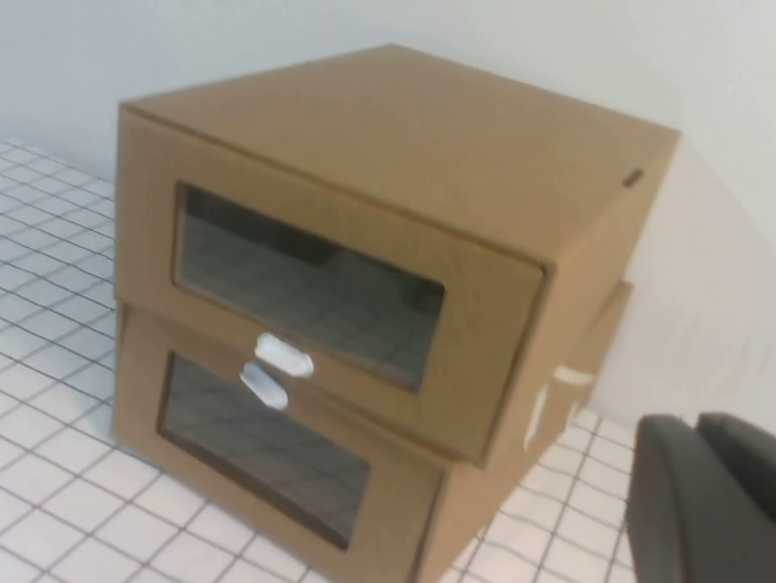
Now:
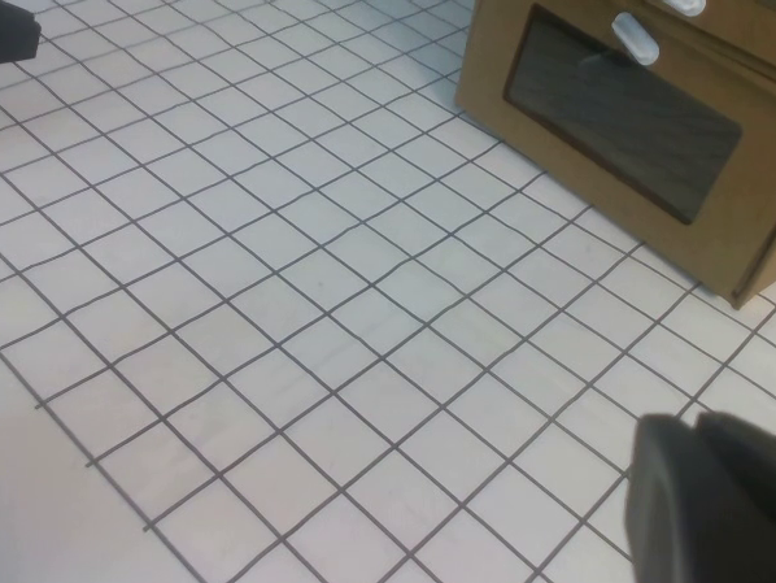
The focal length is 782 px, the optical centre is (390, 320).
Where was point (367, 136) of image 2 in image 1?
[9, 494]
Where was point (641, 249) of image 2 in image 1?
[310, 574]
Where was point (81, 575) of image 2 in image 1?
out of view
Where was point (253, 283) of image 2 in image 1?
out of view
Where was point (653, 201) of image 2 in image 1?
[311, 528]
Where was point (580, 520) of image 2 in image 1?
out of view
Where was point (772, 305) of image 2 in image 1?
out of view
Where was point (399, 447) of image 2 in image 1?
out of view
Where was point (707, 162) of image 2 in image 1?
[348, 493]
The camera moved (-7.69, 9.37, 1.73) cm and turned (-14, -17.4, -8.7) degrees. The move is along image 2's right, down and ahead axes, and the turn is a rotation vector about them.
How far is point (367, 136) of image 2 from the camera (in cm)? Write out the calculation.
Match in image 1: (9, 494)
Lens distortion: small
Without the rotation = (9, 494) rotated by (14, 17.4, 8.7) degrees = (270, 256)
Parallax in y = 256 − 136 = 120 px
Pixels from centre = 256 − 320 = -64 px
Depth = (focal length × move down − pixels from centre × move ahead) ÷ parallax = (782 × 9.37 − (-64) × 1.73) ÷ 120 = (7327.34 − (-110.72)) ÷ 120 = 7438.06 ÷ 120 = 62.0 cm
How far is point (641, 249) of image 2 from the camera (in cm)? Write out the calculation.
Match in image 1: (310, 574)
Lens distortion: small
Without the rotation = (310, 574) rotated by (14, 17.4, 8.7) degrees = (526, 379)
Parallax in y = 379 − 249 = 130 px
Pixels from centre = 379 − 320 = 59 px
Depth = (focal length × move down − pixels from centre × move ahead) ÷ parallax = (782 × 9.37 − 59 × 1.73) ÷ 130 = (7327.34 − 102.07) ÷ 130 = 7225.27 ÷ 130 = 55.6 cm
